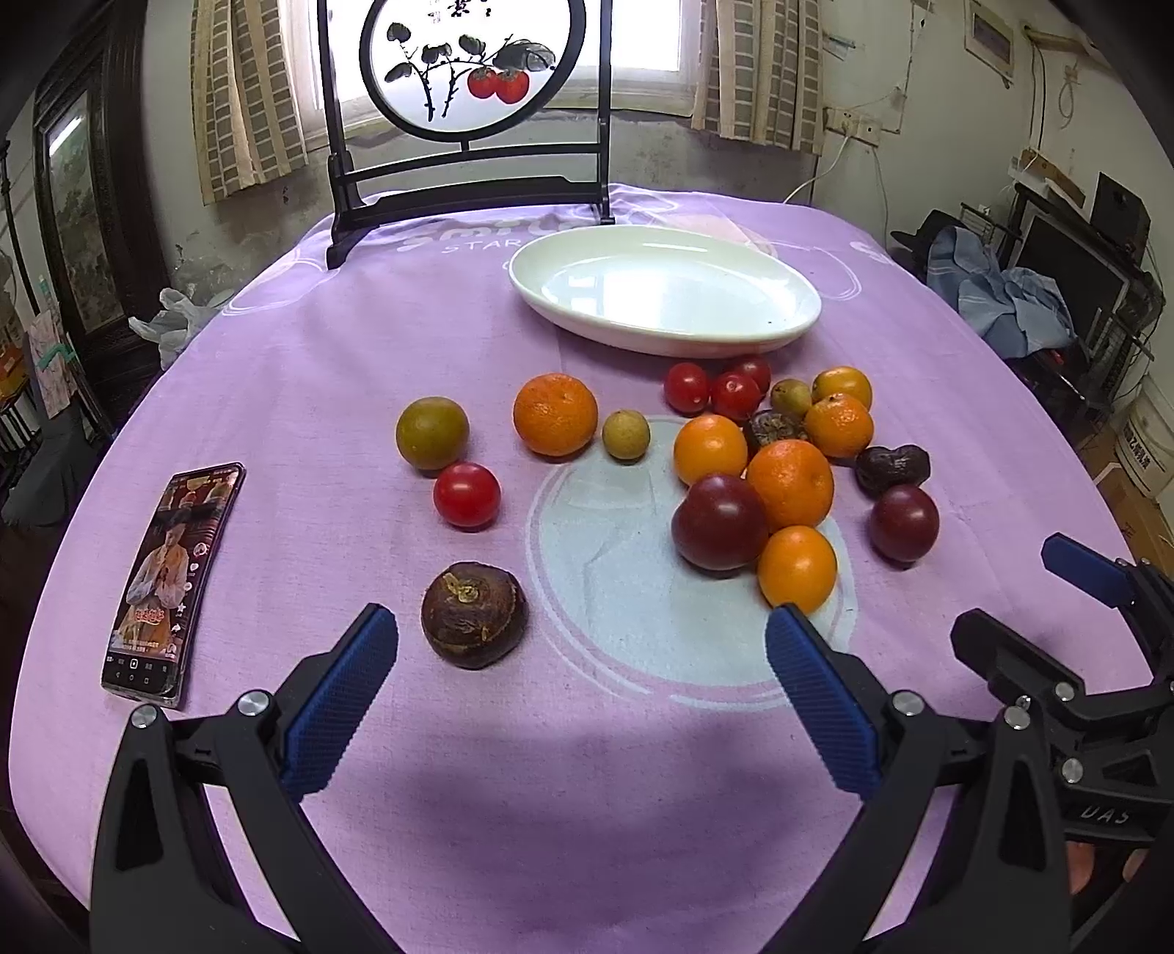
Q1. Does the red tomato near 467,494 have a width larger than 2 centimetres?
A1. yes

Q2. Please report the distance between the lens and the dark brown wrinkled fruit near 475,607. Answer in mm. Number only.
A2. 158

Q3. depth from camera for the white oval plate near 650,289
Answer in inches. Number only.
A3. 14

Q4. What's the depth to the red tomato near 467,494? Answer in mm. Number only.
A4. 194

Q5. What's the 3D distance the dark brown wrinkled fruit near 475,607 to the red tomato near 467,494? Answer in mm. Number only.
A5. 55

